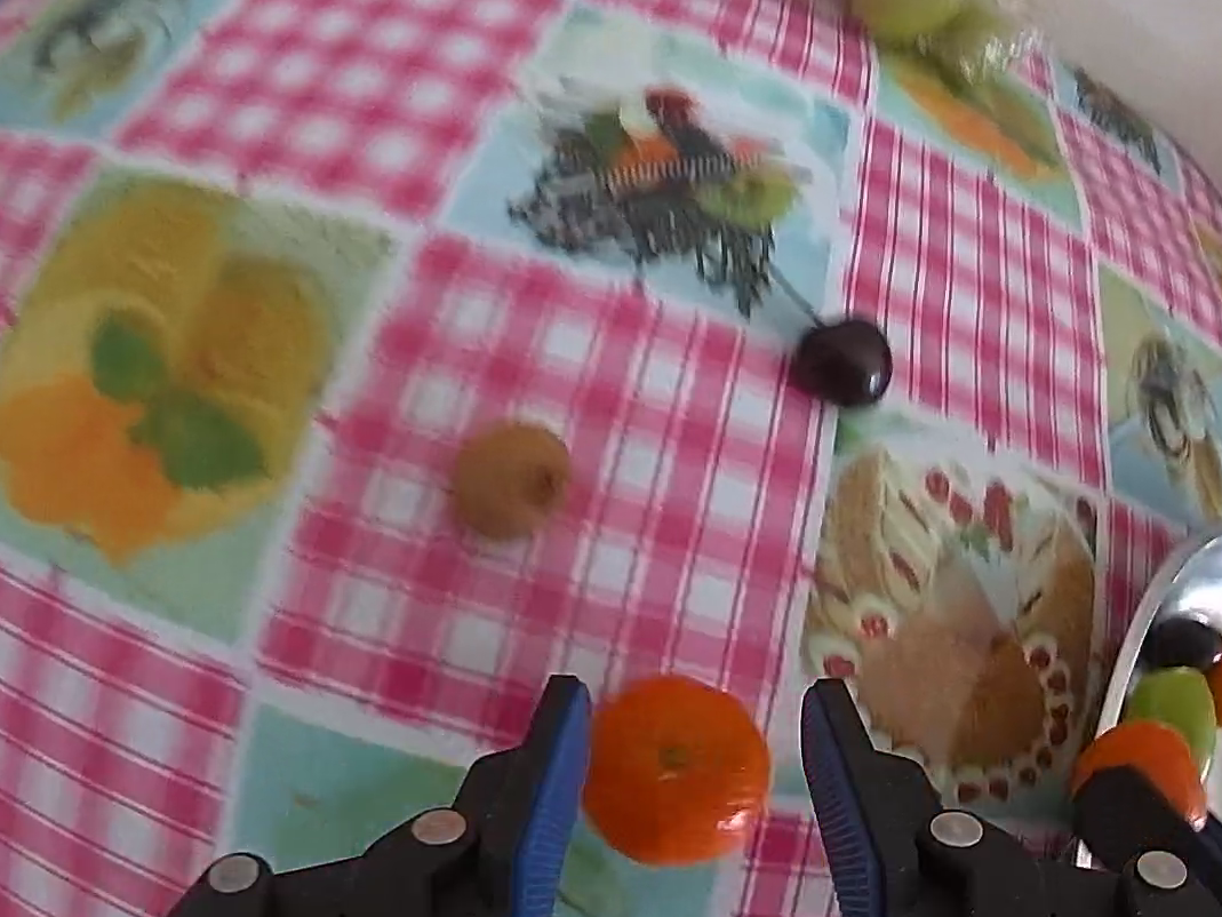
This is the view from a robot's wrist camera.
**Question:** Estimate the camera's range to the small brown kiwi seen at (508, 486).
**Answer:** 14cm

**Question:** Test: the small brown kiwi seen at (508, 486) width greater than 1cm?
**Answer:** yes

